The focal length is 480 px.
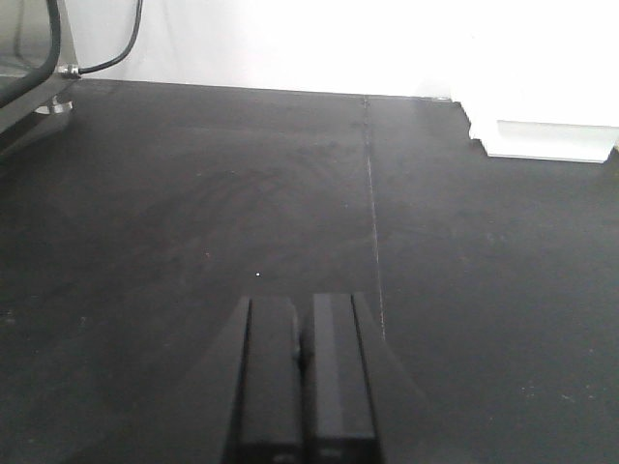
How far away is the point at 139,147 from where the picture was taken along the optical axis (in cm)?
55.2

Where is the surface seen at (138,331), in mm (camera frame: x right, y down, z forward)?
(-105, 79, 314)

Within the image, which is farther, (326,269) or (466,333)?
(326,269)

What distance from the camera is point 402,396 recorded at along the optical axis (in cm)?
7.7

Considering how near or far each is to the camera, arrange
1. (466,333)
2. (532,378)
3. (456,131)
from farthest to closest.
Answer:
(456,131), (466,333), (532,378)

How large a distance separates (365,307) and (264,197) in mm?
365

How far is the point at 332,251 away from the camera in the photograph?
0.394 m

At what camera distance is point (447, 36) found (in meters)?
0.681

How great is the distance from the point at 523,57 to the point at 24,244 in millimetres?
662

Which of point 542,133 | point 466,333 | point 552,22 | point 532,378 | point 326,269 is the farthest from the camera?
point 552,22

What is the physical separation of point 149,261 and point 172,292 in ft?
0.143

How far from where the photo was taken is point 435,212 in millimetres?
449

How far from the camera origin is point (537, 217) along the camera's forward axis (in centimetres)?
44.6

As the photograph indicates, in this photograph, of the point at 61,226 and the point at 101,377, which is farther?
the point at 61,226

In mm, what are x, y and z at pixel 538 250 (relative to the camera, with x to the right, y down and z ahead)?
(202, 33, 401)

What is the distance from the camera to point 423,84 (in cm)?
72.1

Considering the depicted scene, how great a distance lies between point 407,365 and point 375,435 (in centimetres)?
24.5

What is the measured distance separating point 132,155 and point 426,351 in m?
0.386

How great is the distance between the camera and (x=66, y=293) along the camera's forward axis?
0.343 meters

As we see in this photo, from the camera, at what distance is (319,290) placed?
1.157 ft

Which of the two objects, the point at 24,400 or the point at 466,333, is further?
the point at 466,333

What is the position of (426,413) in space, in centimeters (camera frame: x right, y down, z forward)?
(1.9, 3.1, 7.3)

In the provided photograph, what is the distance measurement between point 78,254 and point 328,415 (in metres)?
0.355
